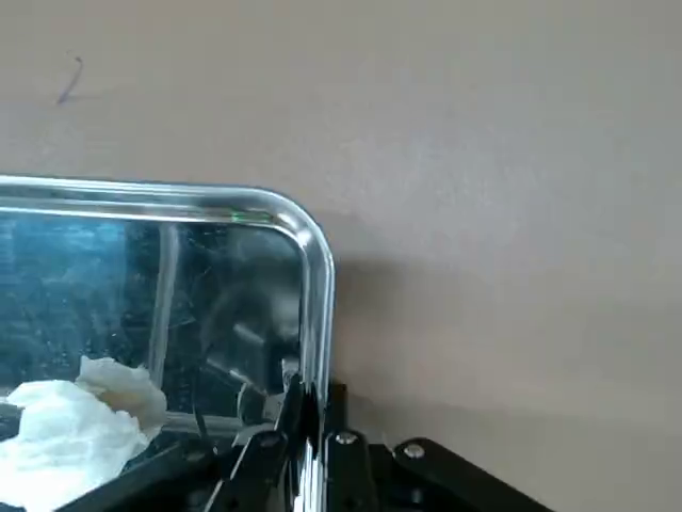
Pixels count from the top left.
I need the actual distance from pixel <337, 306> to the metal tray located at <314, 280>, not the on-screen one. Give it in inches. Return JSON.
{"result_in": 0.7}
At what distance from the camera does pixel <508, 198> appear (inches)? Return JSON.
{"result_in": 6.3}
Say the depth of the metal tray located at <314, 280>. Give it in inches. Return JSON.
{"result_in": 6.0}
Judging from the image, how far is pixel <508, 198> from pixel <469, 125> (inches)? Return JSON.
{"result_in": 1.3}
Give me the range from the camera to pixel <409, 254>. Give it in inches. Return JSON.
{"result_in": 6.4}
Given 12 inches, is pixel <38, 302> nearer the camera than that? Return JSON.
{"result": true}
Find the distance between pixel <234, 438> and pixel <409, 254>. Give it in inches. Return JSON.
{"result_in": 3.9}
